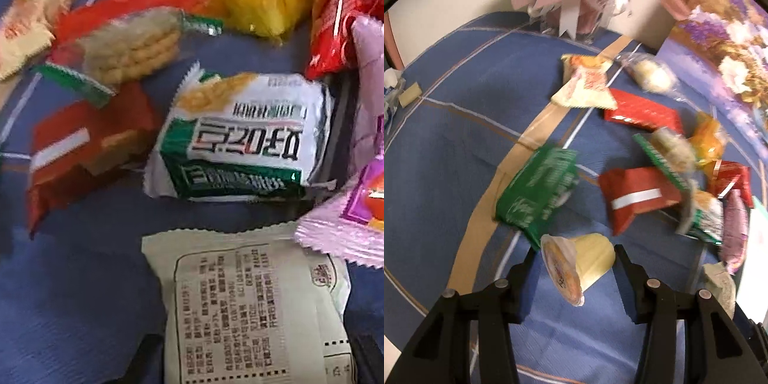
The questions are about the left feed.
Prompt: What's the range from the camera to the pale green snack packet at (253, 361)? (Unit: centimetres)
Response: 10.2 cm

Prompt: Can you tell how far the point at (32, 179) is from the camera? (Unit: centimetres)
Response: 19.4 cm

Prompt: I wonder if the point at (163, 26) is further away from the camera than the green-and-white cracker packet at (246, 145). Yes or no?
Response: Yes

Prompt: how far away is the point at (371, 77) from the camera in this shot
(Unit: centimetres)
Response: 14.5 cm

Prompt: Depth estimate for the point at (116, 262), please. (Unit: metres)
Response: 0.184 m

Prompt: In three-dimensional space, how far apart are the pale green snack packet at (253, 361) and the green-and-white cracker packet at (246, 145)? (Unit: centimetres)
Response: 8.1 cm

